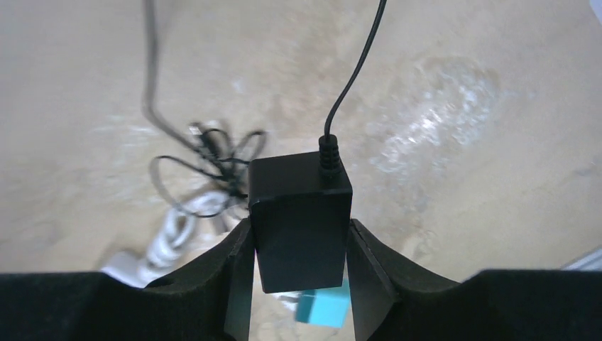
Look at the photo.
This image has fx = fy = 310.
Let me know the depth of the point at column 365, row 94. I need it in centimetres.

23.6 cm

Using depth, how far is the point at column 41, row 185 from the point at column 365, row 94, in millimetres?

304 mm

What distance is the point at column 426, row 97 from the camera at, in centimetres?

23.4 cm

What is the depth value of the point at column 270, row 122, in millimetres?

249 mm

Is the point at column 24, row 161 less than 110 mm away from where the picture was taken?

nope

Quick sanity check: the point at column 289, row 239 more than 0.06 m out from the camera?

yep

